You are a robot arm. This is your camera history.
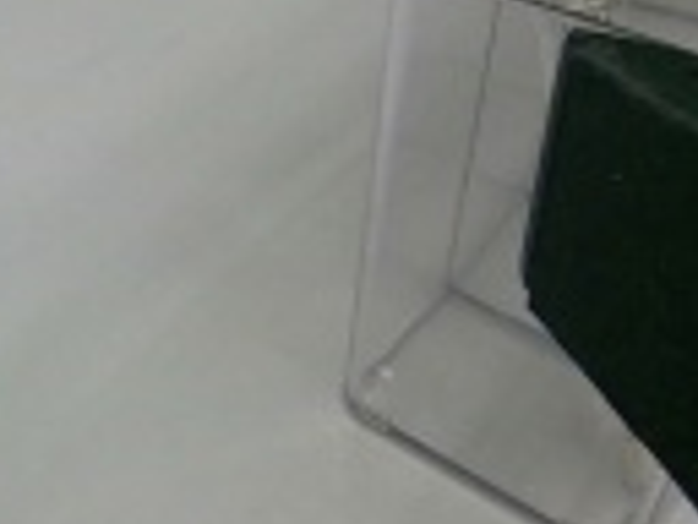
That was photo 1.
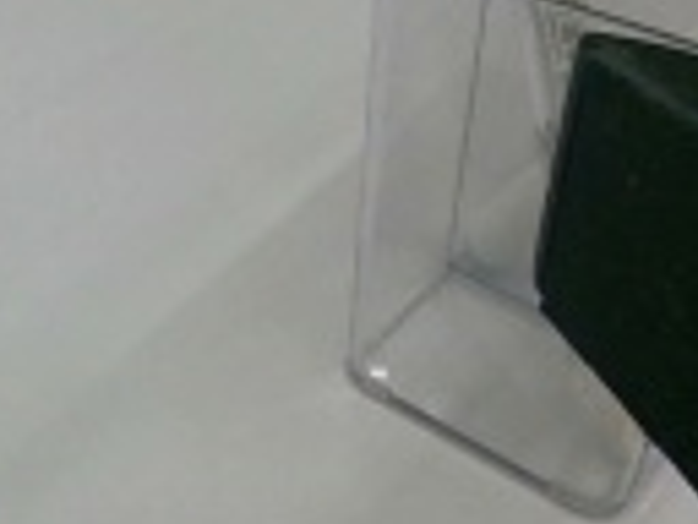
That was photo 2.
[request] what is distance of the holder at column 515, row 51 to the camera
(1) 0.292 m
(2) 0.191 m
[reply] 2
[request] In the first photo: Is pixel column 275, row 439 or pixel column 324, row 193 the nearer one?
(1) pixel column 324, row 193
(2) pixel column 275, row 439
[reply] 2
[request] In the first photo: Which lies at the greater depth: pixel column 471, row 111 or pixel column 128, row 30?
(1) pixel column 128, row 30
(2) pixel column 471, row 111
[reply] 1
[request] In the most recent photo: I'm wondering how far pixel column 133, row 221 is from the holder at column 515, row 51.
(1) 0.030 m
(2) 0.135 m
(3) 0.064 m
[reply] 2
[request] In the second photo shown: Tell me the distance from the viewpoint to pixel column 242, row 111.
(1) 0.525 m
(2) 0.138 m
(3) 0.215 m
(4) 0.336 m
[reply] 4
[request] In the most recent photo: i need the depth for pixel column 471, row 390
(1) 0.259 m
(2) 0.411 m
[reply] 1
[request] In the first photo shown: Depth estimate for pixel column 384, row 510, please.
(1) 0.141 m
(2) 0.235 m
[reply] 2
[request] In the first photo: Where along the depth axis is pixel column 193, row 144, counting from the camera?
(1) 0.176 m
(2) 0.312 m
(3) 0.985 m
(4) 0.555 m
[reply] 2
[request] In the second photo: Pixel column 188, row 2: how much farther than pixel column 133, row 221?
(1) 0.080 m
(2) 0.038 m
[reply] 1
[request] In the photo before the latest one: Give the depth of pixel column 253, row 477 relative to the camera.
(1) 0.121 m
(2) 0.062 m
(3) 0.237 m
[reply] 3
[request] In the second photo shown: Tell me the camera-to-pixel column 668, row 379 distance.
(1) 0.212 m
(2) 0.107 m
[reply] 2
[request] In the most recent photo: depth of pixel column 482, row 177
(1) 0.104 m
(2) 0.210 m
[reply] 2
